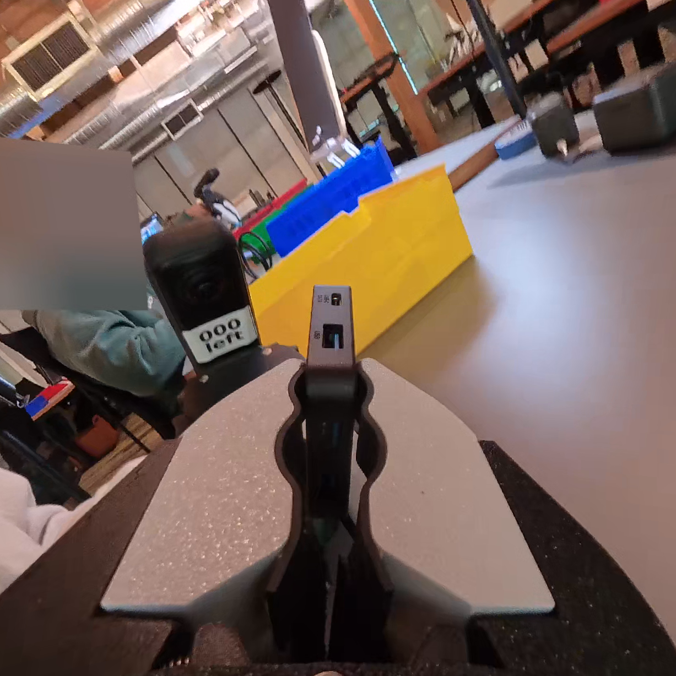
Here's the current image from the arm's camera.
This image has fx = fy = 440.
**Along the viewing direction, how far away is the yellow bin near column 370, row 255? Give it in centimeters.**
Close to 46.4 cm.

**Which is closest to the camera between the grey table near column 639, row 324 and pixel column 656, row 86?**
Pretty sure it's the grey table near column 639, row 324.

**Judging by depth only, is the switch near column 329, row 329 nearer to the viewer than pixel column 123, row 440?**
Yes

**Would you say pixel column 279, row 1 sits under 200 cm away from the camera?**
Yes

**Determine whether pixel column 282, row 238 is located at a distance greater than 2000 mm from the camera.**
No

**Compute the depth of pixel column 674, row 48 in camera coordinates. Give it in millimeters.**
Close to 2774 mm.

